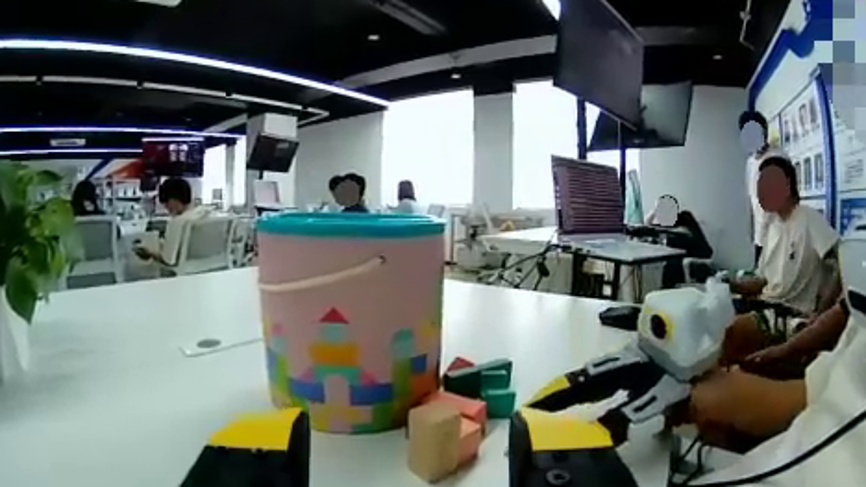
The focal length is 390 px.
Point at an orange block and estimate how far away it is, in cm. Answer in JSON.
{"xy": [470, 410], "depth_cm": 33.7}
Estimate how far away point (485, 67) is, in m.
4.765
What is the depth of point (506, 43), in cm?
398.8
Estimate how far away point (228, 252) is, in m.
2.717
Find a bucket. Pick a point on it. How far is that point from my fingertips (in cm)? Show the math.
Where the fingertips would meet: pixel (392, 394), depth ~ 12.4 cm
Bucket: pixel (350, 284), depth ~ 32.4 cm
Forward = object depth - fingertip depth = 32.4 - 12.4 = 20.0 cm
Right of the fingertips ~ -3.9 cm
Down from the fingertips ~ -1.7 cm
Distance = sqrt(forward**2 + right**2 + down**2) = sqrt(20.0**2 + (-3.9)**2 + (-1.7)**2) = 20.4 cm
